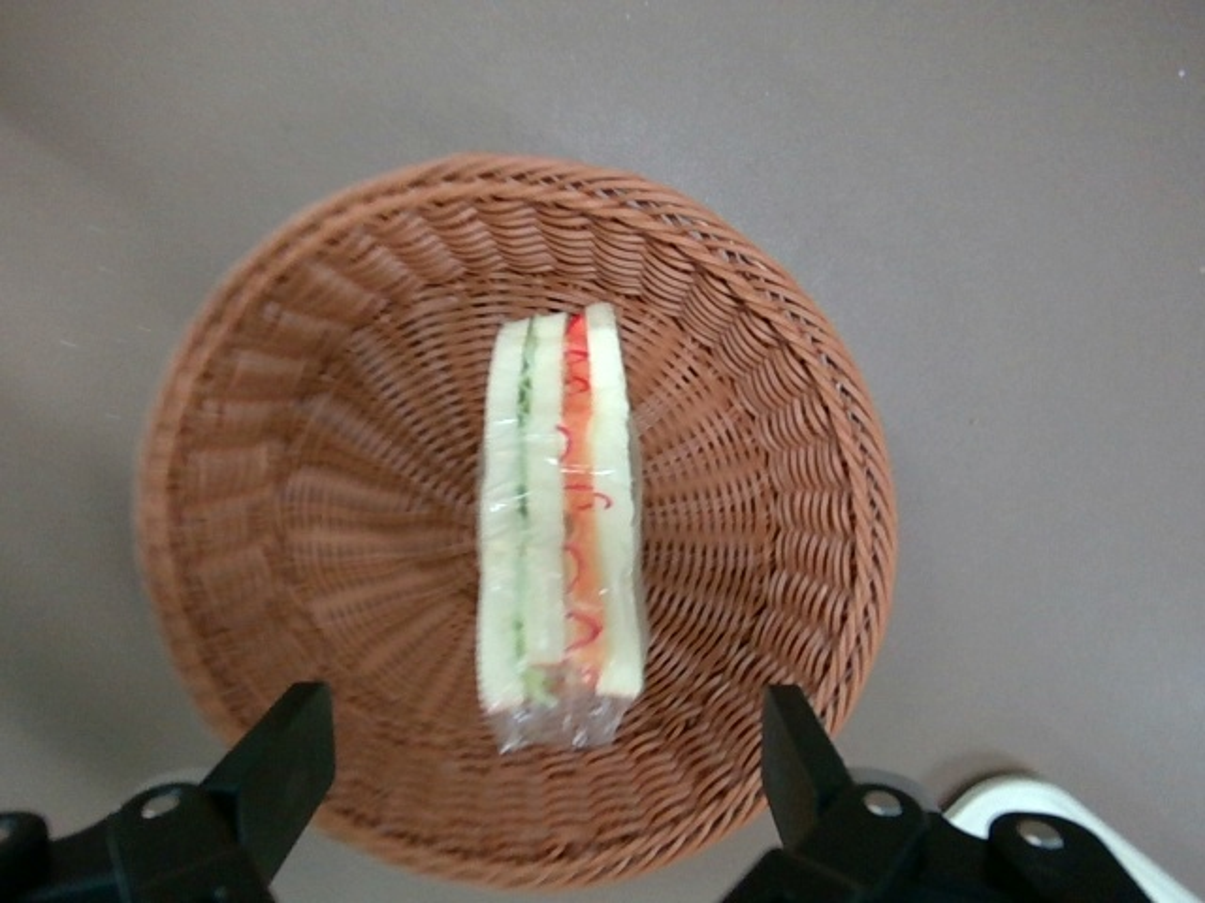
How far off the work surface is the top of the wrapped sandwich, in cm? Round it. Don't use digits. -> thirteen centimetres
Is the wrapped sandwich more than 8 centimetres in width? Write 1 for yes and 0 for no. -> 0
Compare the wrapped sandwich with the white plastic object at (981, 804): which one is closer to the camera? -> the wrapped sandwich
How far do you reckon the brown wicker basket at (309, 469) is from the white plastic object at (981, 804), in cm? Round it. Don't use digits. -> thirty-five centimetres
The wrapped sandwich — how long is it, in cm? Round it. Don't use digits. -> fifteen centimetres
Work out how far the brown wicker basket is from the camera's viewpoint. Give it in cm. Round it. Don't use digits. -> thirty-two centimetres
